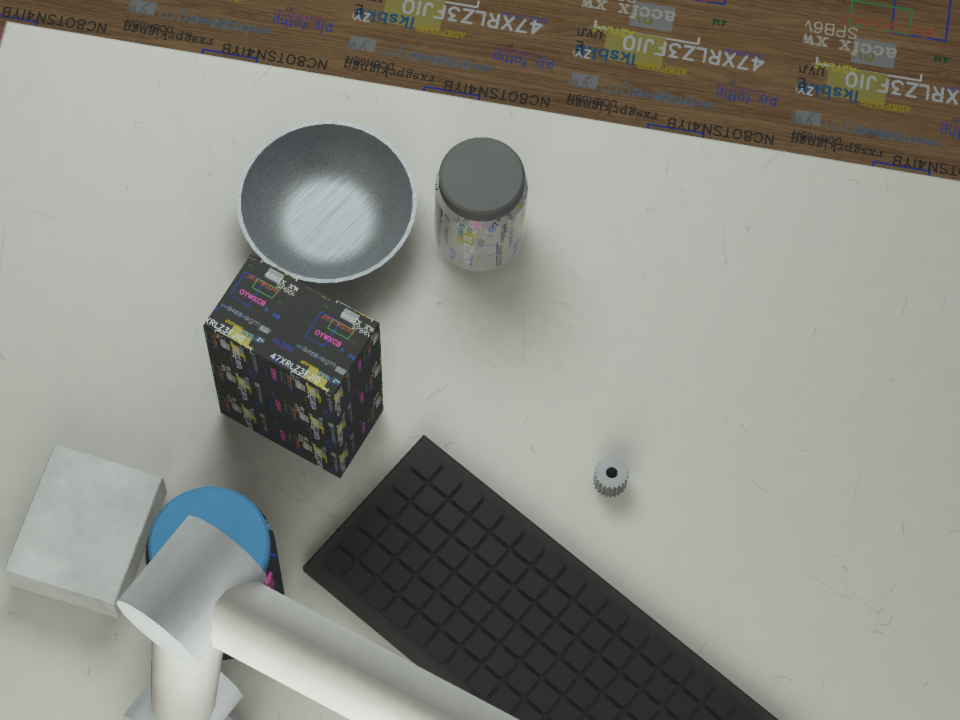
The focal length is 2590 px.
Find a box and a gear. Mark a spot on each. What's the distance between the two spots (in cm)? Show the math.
Box: at (85, 530), depth ≈ 179.4 cm
Gear: at (610, 483), depth ≈ 182.9 cm
Offset across the image ≈ 36.7 cm
Depth offset = 182.9 - 179.4 = 3.5 cm
Straight-line distance = √(offset across the image² + depth offset²) = √(36.7² + 3.5²) = 36.9 cm
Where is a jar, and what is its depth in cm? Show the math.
Position in the image: (480, 204)
Edges: (435, 204), (526, 204)
Apparent size = 526 - 435 = 91 px
Actual size ≈ 6.5 cm
Depth = focal length × actual size / apparent size = 2590 × 6.5 / 91 = 185.0 cm
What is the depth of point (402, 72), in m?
2.69
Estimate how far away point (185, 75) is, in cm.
196.7
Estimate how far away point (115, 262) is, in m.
1.91
